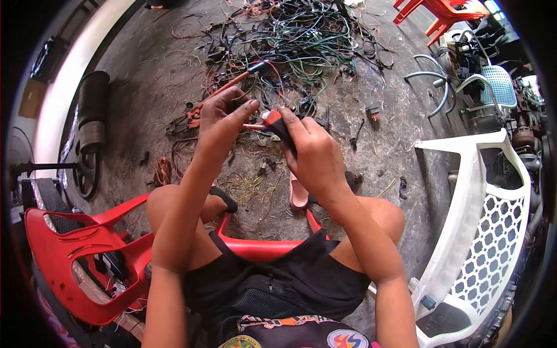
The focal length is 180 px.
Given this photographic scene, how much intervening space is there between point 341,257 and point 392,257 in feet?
0.38

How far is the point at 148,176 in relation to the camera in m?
0.76

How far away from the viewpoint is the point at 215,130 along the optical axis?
206 mm

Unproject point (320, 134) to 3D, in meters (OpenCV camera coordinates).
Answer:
(0.050, -0.056, 0.230)

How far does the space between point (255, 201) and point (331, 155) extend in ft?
2.07

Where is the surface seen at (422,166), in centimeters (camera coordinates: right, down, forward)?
(92.6, -7.1, 91.9)

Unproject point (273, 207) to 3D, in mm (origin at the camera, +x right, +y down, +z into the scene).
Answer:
(-41, 142, 827)

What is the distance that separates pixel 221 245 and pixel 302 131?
1.097 feet

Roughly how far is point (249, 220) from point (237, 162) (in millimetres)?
277

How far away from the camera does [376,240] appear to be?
0.23 meters

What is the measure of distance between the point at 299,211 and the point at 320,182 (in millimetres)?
616

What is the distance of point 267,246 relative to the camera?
0.41 metres

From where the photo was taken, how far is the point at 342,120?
845 millimetres

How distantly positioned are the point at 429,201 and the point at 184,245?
54.95 inches

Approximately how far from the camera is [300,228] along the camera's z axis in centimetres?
84.6

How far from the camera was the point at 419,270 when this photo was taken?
1.00 meters

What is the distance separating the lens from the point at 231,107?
232 mm

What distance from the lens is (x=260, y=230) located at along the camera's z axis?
0.82 metres
